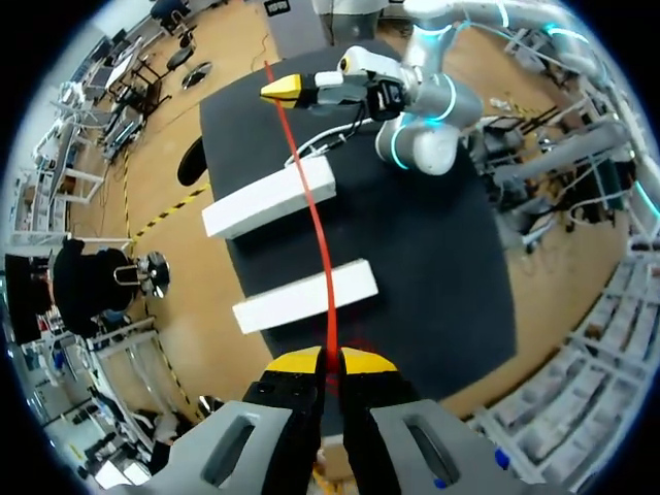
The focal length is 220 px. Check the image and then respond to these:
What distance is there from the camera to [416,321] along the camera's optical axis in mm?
494

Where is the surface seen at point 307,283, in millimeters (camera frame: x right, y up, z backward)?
(-49, -50, -388)

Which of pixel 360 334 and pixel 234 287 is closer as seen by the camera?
pixel 360 334

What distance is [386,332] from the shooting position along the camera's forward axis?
1.630 ft

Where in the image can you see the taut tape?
(315, 221)

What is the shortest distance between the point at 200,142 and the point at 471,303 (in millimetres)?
1028

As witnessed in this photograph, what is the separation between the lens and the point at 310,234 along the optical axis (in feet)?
1.634

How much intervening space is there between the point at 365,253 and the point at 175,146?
185.0 cm

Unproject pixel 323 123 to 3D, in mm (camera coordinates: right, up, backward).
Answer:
(-31, 343, -493)

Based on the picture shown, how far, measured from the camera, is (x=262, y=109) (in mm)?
498

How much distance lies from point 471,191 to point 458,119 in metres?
0.248

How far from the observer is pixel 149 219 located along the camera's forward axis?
1320 mm

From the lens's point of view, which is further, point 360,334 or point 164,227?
point 164,227

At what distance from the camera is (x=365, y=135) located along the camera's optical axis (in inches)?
19.35

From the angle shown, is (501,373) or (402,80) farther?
(501,373)

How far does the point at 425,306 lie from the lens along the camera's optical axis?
493 millimetres

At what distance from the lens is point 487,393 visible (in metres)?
1.233

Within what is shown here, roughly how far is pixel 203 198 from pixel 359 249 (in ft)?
4.306
